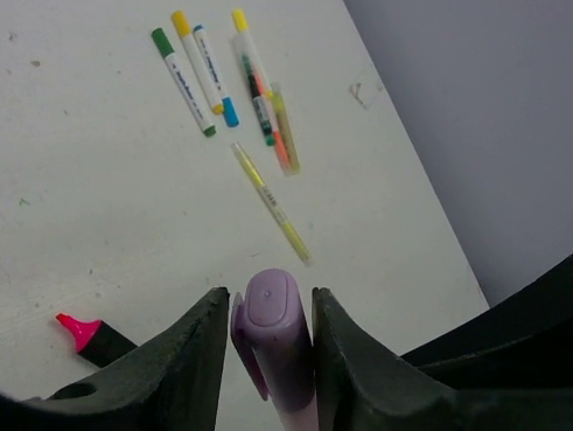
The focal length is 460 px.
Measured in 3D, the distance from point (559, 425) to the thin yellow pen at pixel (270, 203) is 18.0 inches.
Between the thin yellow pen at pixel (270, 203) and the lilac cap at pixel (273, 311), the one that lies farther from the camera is the thin yellow pen.
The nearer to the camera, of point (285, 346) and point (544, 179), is point (285, 346).
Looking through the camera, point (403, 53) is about 30.5 inches away.
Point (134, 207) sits 15.4 inches from the camera.
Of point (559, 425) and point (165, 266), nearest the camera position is point (559, 425).
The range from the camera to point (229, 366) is 15.5 inches.
